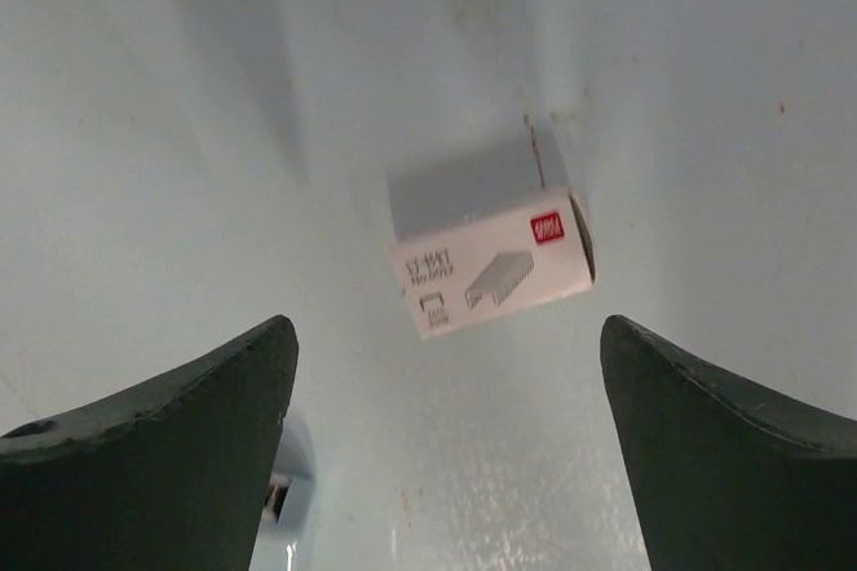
the small white cardboard box depth value (centimeters) = 16.6
the small white cardboard box width (centimeters) = 5.7
